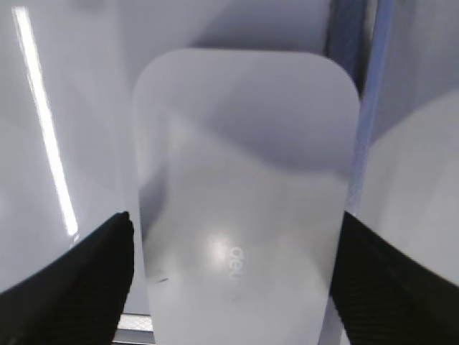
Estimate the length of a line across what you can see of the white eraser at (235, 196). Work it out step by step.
Physical span ≈ 6.1 cm
Opposite edges: (140, 196), (346, 196)
Apparent span = 346 - 140 = 206 px
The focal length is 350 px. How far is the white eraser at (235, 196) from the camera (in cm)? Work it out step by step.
Distance = focal length * physical span / apparent span = 350 * 6.1 / 206 = 10.4 cm
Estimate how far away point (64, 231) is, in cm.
16.9
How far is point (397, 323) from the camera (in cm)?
7.3
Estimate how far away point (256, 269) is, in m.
0.116
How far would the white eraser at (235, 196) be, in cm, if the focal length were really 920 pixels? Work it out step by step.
Distance = focal length * physical span / apparent span = 920 * 6.1 / 206 = 27.2 cm
